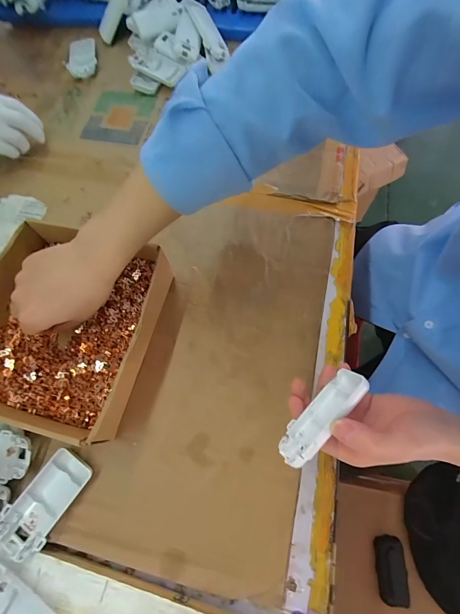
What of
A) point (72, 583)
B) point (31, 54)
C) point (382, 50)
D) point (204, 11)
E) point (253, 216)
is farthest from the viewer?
point (31, 54)

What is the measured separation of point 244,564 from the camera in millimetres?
301

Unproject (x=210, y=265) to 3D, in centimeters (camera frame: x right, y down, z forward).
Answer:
(-2.6, -5.4, 40.6)

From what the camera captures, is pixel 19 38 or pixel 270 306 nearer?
pixel 270 306

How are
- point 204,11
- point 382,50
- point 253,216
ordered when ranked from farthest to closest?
point 204,11, point 253,216, point 382,50

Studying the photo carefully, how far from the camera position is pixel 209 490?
0.324m

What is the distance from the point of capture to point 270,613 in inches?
11.35

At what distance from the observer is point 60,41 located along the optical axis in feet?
1.846

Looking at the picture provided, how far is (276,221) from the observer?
16.62 inches

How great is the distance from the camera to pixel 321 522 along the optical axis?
0.312m

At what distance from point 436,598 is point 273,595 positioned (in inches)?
20.50

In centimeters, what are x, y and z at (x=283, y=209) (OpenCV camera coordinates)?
(7.4, -13.4, 42.6)

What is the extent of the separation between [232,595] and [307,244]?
383 millimetres

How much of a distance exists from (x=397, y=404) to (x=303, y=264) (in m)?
0.188

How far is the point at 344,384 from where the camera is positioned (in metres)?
0.283

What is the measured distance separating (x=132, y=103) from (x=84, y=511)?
565 millimetres

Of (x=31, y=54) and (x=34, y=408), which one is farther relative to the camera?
(x=31, y=54)

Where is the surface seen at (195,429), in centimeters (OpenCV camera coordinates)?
(-3.8, 13.4, 34.1)

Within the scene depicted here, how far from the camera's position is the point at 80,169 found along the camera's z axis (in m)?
0.456

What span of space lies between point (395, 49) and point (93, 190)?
389 mm

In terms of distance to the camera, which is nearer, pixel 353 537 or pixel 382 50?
pixel 382 50

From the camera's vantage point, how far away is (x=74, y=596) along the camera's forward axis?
0.936 feet

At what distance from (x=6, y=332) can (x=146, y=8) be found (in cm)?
54.1
